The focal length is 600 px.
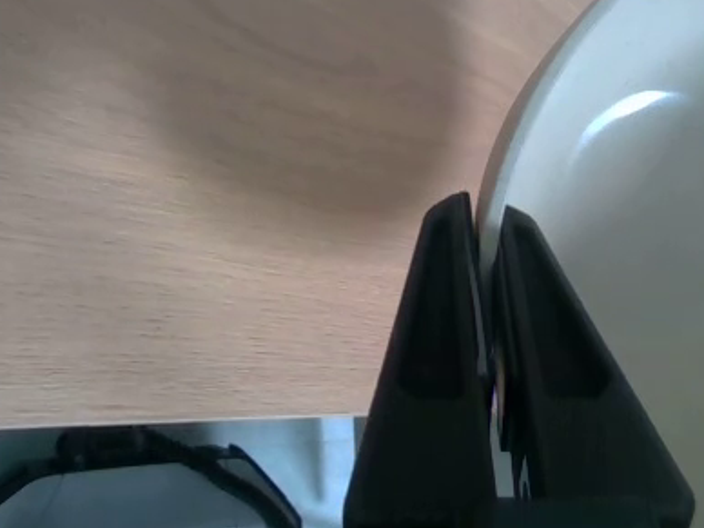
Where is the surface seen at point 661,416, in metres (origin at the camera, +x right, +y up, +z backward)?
(0.078, -0.039, -0.142)

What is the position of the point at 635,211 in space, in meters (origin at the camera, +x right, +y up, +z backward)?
(0.070, 0.013, -0.138)

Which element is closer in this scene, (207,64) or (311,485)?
(207,64)

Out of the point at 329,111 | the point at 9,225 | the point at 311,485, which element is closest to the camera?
the point at 9,225

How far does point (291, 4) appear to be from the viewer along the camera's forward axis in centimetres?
16.7

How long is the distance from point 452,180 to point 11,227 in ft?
0.432

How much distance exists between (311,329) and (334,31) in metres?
0.087

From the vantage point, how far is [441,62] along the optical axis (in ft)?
0.671

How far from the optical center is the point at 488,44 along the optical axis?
0.221m

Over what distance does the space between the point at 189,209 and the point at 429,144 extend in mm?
87

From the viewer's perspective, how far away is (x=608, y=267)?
14.0 cm

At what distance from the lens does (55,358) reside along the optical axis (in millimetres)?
129

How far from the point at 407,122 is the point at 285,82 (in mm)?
46

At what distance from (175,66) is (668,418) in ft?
0.488

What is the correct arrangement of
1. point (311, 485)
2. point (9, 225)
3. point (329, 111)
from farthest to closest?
point (311, 485) > point (329, 111) > point (9, 225)

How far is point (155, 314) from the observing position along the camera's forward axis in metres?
0.142

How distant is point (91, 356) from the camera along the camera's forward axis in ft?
0.437

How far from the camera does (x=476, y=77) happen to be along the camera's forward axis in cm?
21.6

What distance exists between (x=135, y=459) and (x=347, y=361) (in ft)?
2.001

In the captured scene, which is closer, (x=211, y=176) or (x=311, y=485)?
(x=211, y=176)

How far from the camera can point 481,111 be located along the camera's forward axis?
8.57 inches

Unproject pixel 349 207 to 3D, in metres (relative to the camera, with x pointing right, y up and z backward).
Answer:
(0.000, 0.017, -0.177)
